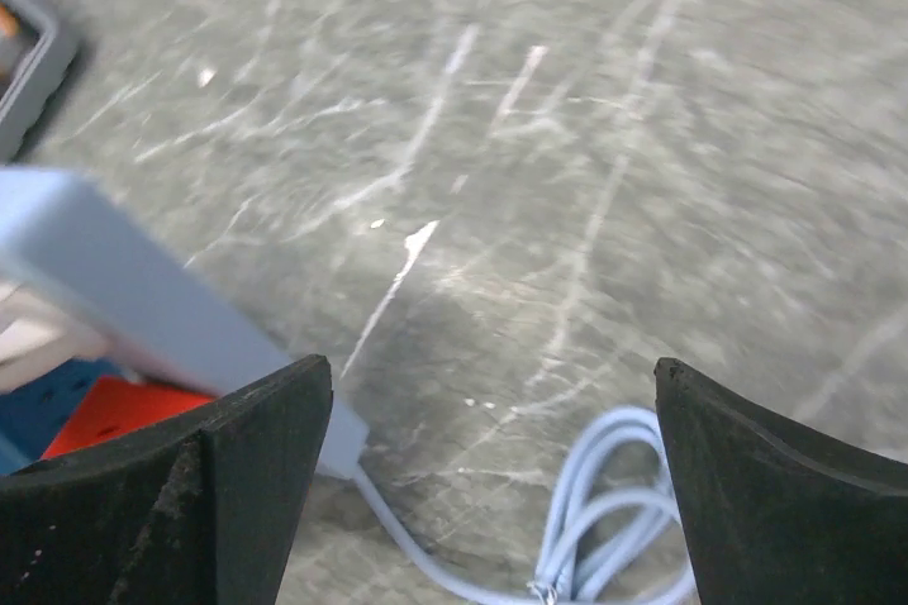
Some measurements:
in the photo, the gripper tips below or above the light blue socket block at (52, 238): below
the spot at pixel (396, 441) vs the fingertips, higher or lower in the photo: lower
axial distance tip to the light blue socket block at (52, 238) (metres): 0.013
